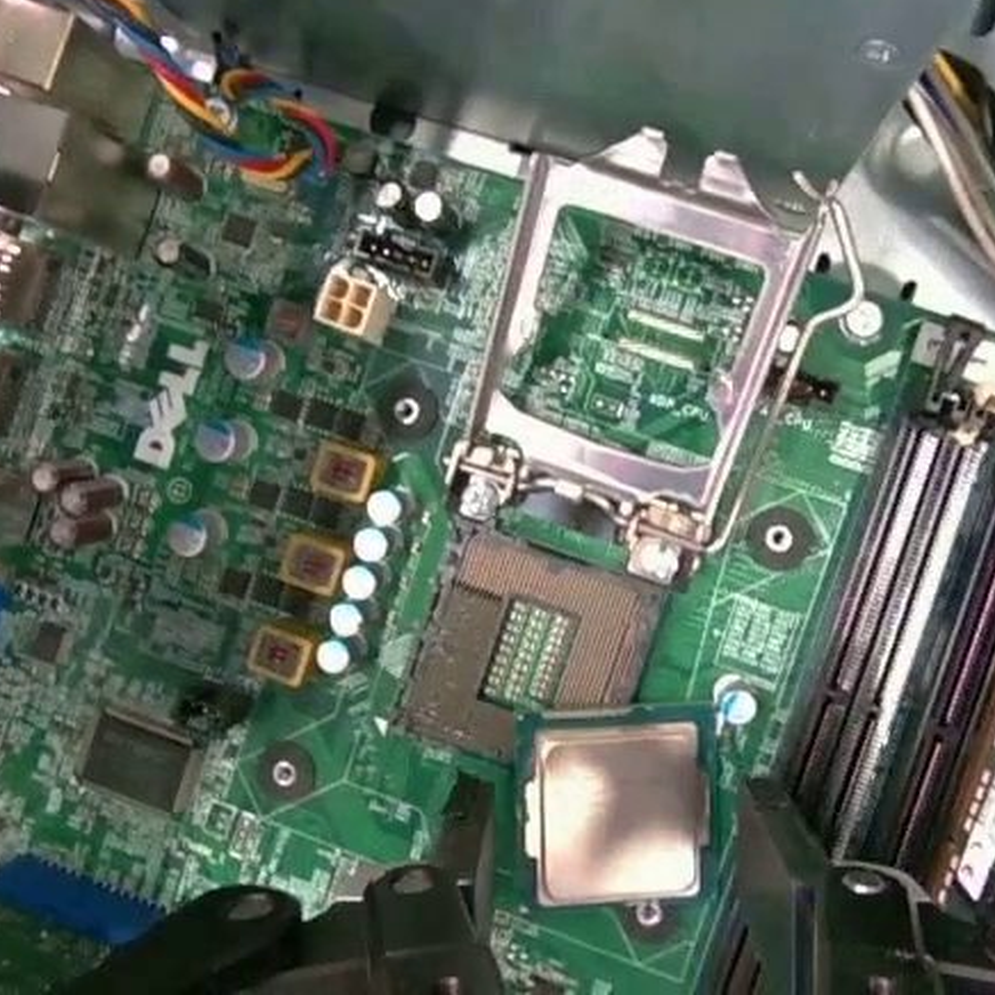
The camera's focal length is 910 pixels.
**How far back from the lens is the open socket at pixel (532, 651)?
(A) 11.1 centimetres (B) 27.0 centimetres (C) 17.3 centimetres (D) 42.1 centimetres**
C

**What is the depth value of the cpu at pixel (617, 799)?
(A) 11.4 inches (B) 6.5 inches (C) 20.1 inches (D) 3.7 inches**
B

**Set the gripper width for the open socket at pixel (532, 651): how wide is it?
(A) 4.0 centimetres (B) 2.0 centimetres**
A

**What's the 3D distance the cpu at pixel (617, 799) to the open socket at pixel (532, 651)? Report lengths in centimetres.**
3.1 centimetres.

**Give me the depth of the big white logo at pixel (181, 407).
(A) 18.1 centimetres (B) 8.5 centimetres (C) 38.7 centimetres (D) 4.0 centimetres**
A

